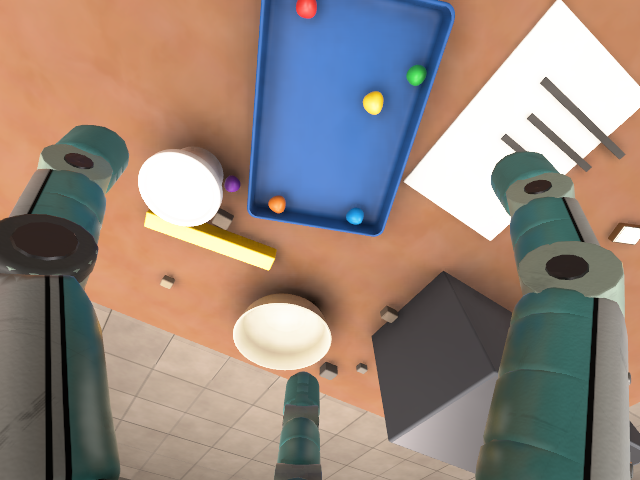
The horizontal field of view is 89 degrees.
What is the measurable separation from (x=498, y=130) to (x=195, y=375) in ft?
6.199

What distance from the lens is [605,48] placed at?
0.268 meters

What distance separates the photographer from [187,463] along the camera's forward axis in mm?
2311

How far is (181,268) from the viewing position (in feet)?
1.289

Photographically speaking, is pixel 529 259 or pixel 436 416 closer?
pixel 529 259

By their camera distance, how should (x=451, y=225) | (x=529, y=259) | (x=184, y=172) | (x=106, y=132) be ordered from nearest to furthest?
1. (x=529, y=259)
2. (x=106, y=132)
3. (x=184, y=172)
4. (x=451, y=225)

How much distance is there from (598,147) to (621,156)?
0.072ft

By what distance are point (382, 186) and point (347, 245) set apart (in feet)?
0.266

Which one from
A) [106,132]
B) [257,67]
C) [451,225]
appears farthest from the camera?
[451,225]

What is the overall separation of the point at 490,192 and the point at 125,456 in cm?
291.6

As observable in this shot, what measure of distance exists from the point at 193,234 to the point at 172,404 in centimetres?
199.5

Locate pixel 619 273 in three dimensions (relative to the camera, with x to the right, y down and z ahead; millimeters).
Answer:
(57, 6, 61)

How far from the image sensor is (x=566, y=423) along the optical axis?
0.047m

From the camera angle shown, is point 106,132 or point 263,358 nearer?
point 106,132

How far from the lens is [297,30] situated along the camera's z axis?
0.260m

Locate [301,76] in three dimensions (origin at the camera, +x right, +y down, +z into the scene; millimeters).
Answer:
(-16, -140, 277)

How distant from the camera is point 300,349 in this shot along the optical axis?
439 millimetres

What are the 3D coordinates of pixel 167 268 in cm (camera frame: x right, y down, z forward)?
(-18.5, 3.5, 39.3)

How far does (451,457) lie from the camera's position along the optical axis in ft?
1.154

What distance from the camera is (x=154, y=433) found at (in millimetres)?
2094

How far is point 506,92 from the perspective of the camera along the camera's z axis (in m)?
0.283

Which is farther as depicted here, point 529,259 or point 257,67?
point 257,67

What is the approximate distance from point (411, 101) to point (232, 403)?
80.31 inches
